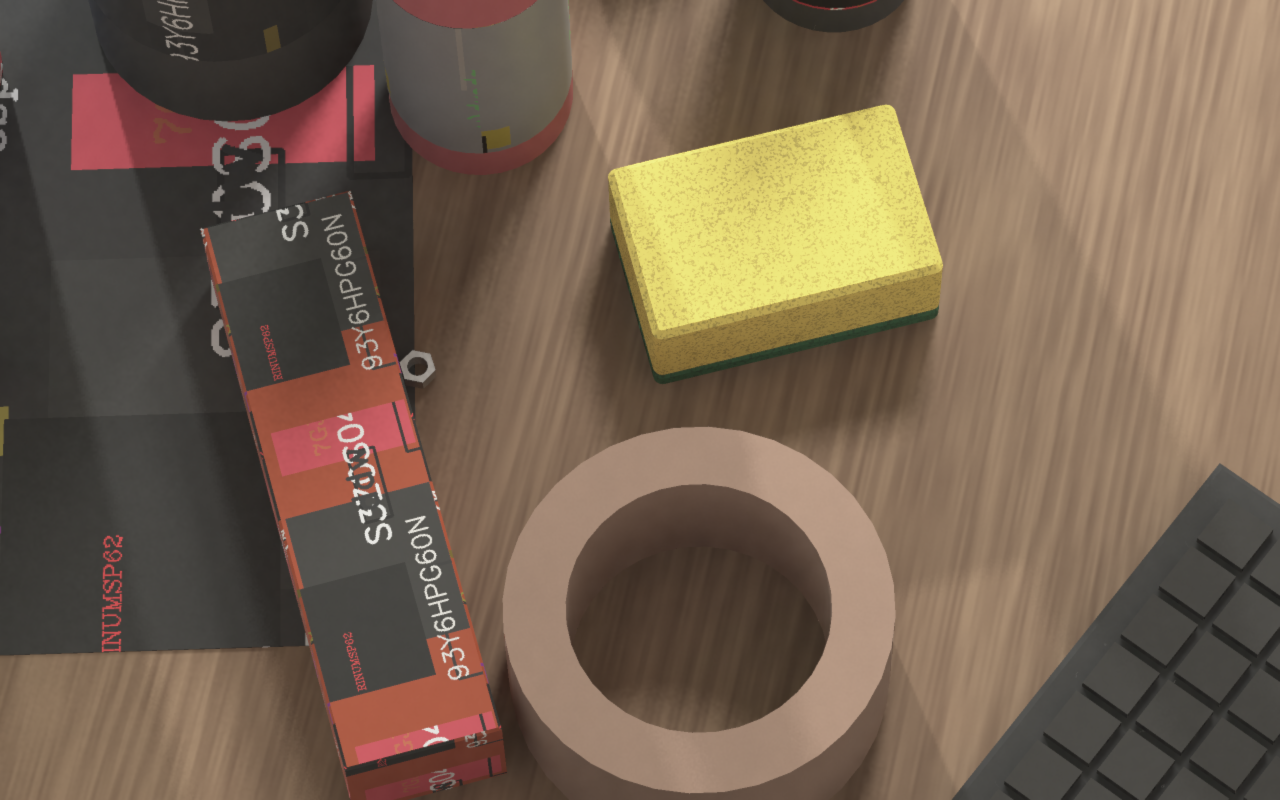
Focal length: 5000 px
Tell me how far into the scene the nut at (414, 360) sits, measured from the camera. Approx. 1.51 m
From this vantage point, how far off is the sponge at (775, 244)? Approx. 1.48 m
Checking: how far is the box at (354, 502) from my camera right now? Approx. 1.45 m
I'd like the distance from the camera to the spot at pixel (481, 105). Approx. 1.49 m
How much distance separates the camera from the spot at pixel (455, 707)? Approx. 1.42 m
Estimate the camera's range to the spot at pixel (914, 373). Approx. 1.51 m
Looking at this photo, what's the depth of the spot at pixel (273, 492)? Approx. 1.45 m
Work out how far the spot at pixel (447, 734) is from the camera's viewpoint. Approx. 1.42 m
